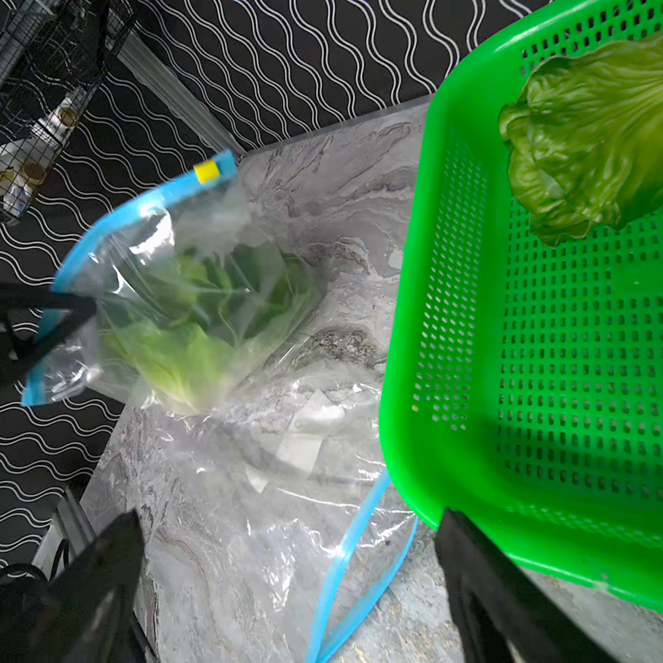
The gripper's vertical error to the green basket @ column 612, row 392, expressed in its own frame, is 6 cm down.
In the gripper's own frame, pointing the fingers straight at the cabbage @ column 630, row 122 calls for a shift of 19 cm right and 9 cm up.
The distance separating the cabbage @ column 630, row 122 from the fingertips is 28 cm.
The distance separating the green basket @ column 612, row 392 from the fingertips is 26 cm.
